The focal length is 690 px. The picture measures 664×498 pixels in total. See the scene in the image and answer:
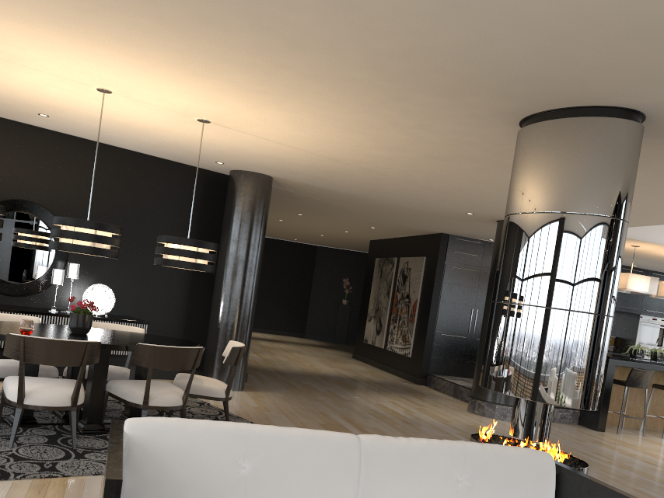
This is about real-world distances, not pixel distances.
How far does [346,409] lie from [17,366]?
160 inches

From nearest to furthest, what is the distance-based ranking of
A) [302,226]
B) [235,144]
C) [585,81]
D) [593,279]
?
[585,81], [593,279], [235,144], [302,226]

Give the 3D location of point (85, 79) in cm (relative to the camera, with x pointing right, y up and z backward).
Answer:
(-189, 129, -541)

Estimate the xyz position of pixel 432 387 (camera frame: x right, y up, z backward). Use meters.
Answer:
(1.77, -2.42, -11.86)

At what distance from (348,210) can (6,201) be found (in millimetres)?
5248

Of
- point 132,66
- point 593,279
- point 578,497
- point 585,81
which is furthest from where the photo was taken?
point 132,66

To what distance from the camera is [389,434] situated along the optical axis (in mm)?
7066

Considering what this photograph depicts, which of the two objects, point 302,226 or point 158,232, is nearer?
point 158,232

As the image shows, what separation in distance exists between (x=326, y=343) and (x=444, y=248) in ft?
24.8

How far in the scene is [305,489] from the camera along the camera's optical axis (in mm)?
2686

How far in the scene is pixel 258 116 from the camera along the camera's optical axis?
19.0 feet

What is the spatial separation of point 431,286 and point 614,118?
8.14 m

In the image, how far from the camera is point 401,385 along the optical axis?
11.6m

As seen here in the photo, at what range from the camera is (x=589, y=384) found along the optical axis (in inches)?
164

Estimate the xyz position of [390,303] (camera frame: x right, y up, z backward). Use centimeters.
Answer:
(120, -111, -1399)

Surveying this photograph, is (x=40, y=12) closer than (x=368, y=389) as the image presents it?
Yes

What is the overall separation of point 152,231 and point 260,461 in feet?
20.4

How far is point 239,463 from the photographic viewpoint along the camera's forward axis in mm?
2654

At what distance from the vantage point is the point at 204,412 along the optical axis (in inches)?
267

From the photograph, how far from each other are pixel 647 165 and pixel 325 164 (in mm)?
3190

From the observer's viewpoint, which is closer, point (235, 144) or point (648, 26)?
point (648, 26)

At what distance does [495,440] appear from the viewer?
4781mm

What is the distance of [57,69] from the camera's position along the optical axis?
5.24 meters
